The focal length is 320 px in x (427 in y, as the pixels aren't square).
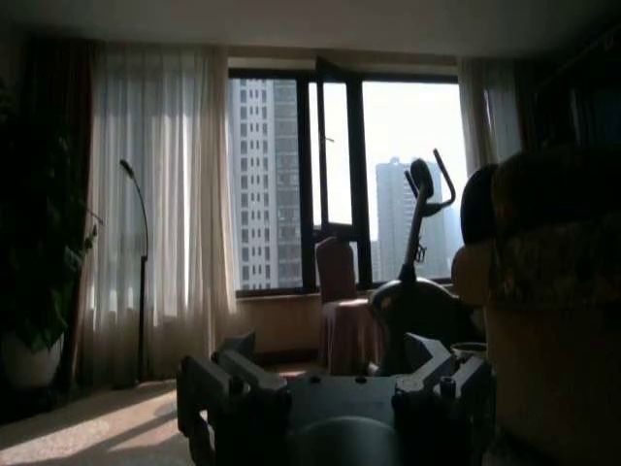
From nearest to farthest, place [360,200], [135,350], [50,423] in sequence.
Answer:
[50,423] < [135,350] < [360,200]

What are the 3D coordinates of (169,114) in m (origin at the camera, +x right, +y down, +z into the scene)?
(-1.415, -0.900, 3.076)

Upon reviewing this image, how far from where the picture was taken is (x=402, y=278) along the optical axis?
2418 mm

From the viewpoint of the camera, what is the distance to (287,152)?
3.421 m

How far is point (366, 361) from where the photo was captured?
8.470 ft

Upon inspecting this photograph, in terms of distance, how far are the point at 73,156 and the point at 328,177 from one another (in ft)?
7.308

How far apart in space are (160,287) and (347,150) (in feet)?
7.051

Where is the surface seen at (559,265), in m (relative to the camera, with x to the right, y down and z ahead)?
(0.744, 0.065, 0.955)

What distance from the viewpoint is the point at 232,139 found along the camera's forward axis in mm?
3277

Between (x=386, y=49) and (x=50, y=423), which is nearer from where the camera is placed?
(x=50, y=423)

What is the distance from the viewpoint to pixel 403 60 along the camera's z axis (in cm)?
348.9

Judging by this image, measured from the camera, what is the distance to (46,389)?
2.145m

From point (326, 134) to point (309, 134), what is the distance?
0.631ft

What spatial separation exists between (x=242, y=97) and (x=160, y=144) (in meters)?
0.916

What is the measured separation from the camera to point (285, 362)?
300.0cm

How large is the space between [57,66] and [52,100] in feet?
0.838

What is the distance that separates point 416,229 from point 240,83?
7.250 ft

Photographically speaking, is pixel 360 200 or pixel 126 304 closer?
pixel 126 304

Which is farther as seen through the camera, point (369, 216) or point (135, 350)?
point (369, 216)

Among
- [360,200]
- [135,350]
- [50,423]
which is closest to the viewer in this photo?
[50,423]

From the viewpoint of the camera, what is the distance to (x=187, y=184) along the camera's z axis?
3006 mm

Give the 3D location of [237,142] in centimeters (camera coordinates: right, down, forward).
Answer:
(-81.7, -75.2, 334.6)

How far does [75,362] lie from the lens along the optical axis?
260.6cm
